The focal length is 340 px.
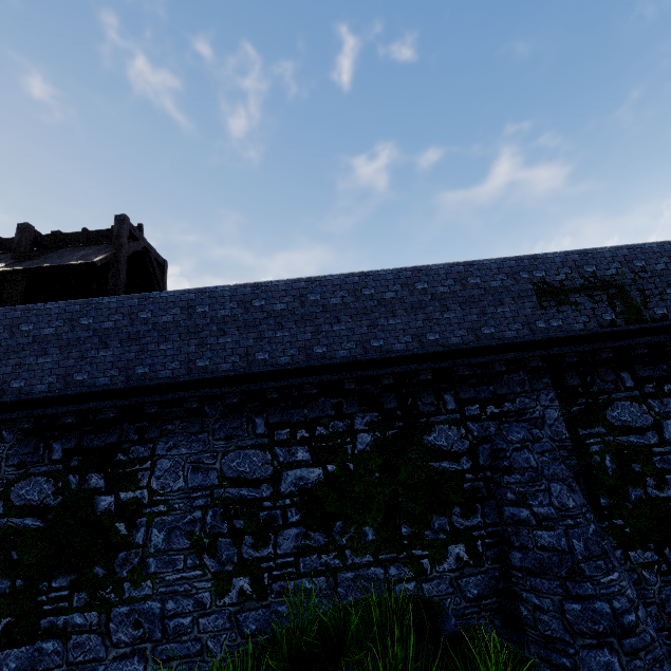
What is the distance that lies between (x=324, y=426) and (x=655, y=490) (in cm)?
838

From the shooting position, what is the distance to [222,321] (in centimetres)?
898

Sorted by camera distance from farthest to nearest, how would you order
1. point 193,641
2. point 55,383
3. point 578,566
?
1. point 55,383
2. point 193,641
3. point 578,566

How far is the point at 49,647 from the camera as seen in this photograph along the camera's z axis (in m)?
7.23

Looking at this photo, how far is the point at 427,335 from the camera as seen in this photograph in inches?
354

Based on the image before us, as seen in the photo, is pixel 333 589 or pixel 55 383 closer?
pixel 333 589

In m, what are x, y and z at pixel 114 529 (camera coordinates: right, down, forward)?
(-5.15, 4.54, 7.91)

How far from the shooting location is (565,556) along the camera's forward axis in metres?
6.88

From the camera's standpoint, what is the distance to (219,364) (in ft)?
28.3

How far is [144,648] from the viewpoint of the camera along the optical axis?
7.25 metres

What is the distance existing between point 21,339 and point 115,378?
2.77 meters

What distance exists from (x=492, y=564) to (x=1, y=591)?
36.3ft

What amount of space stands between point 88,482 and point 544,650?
34.5ft

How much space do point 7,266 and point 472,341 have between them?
13.2 m

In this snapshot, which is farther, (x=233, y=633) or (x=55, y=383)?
(x=55, y=383)

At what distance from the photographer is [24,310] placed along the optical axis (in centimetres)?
897

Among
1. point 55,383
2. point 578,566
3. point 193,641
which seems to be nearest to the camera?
point 578,566

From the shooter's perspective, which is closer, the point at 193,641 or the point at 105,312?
the point at 193,641

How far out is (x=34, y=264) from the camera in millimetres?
9741

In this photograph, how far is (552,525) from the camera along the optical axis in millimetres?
7224

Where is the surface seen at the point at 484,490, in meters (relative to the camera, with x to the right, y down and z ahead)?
(3.67, 3.82, 8.32)

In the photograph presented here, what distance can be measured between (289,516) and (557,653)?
5824mm

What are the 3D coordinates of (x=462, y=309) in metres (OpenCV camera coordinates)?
(3.47, -0.72, 9.23)
